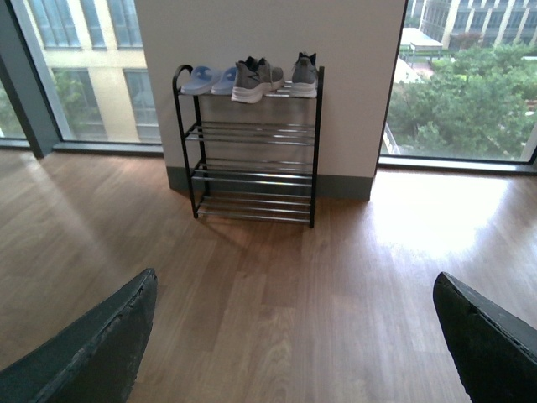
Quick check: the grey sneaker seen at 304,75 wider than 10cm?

No.

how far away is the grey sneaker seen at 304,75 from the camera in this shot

About 43.3in.

